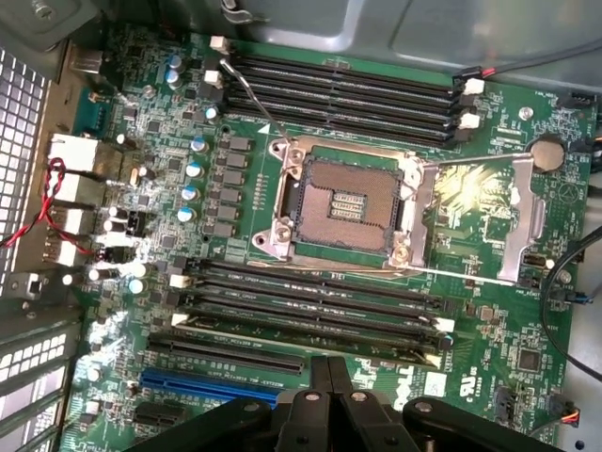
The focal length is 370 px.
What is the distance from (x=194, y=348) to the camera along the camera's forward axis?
0.694ft

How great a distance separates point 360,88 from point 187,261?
5.70 inches

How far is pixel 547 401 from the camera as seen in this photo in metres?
0.216

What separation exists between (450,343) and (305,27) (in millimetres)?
196

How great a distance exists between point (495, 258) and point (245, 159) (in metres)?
0.161

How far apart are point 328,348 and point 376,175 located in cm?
10.5

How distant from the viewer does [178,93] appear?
0.740ft

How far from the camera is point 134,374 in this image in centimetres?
21.6

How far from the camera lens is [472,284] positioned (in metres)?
0.219

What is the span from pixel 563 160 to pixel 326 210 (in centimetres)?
14.6

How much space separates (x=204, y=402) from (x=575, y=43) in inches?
10.85

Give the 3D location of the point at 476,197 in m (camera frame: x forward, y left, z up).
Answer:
(0.223, -0.107, 0.020)

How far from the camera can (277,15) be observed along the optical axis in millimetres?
208

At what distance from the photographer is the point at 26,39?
0.543 feet

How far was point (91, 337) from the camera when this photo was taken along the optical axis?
0.714 feet

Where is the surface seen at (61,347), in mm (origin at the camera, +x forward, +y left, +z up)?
(202, 132, -64)

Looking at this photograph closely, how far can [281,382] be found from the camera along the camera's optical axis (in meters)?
0.217

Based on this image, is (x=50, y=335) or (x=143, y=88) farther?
(x=143, y=88)

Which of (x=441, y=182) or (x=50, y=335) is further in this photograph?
(x=441, y=182)

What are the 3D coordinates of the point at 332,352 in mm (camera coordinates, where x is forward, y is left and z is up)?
(213, -19, -70)
